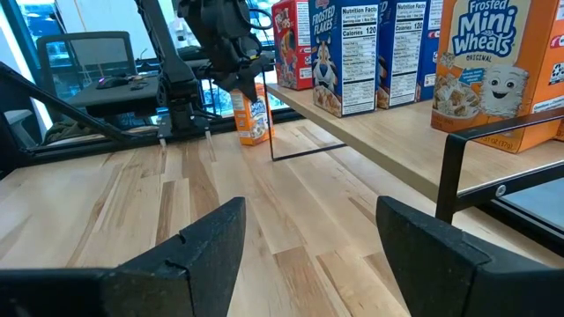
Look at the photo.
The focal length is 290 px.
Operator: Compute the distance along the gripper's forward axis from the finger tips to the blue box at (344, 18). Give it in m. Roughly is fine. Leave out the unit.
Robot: 0.18
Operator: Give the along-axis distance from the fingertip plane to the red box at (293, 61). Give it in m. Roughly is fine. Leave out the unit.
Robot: 0.35
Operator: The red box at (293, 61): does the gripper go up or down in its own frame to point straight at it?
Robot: up
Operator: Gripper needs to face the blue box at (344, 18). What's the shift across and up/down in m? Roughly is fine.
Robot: right by 0.04 / up by 0.08
